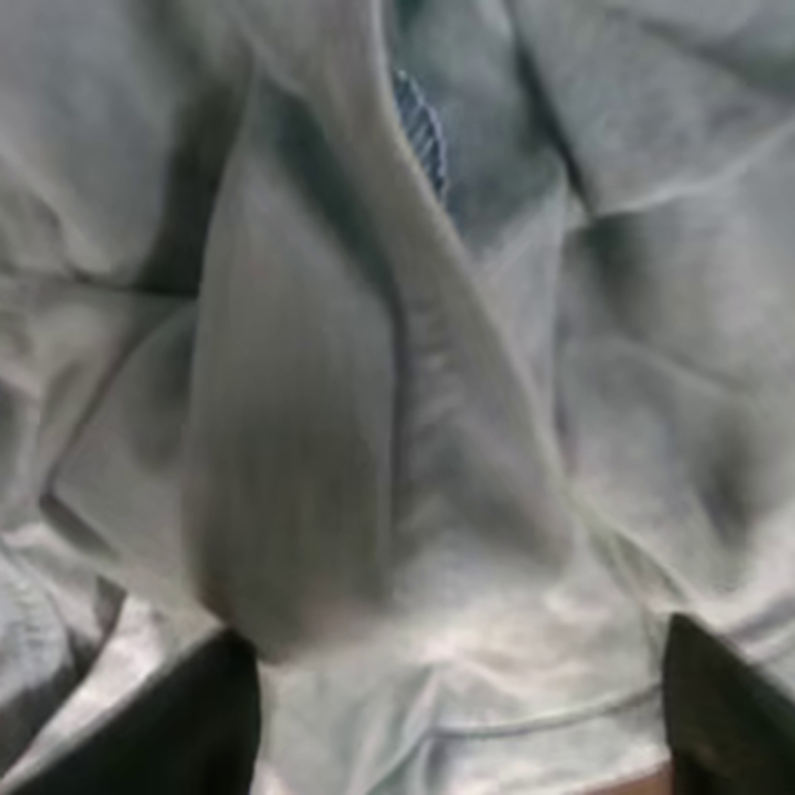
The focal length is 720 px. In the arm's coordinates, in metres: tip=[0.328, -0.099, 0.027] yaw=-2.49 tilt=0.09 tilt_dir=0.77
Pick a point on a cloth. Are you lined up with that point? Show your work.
Cloth: pixel (721, 376)
Spot straight below the gripper: (467, 601)
Offset right in the picture ≈ 0.034 m
Offset up in the picture ≈ 0.030 m
Picture right, in the arm's axes = (cos(yaw), sin(yaw)) = (cos(-2.49), sin(-2.49)) = (-0.795, -0.606)
Picture up, in the arm's axes = (-sin(yaw), cos(yaw)) = (0.606, -0.795)
Move = offset right · picture right + offset up · picture up = 0.034 · (-0.795, -0.606) + 0.030 · (0.606, -0.795) = (-0.009, -0.044) m
Target = tip + move = (0.328, -0.099) + (-0.009, -0.044) = (0.319, -0.143) m
Length of the move = √((-0.009)² + (-0.044)²) = 0.045 m
Lined up (within 0.02 m)? 0.045 ≥ 0.02, so no
